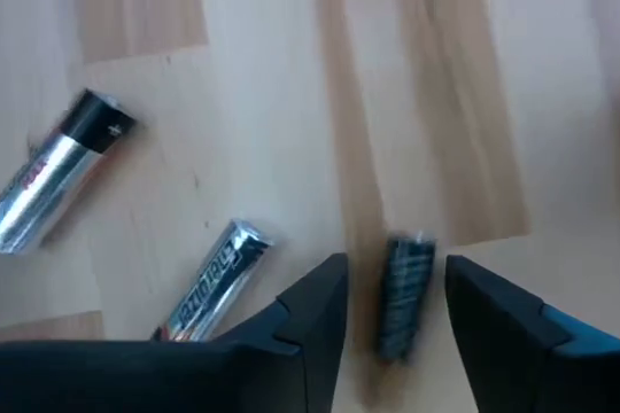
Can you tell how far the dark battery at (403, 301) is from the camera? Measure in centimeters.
From the lens, the dark battery at (403, 301) is about 10.8 cm away.
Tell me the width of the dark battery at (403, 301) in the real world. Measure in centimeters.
A grasp on the dark battery at (403, 301) requires a jaw opening of about 1.3 cm.
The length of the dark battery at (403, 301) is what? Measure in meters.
The length of the dark battery at (403, 301) is about 0.038 m.
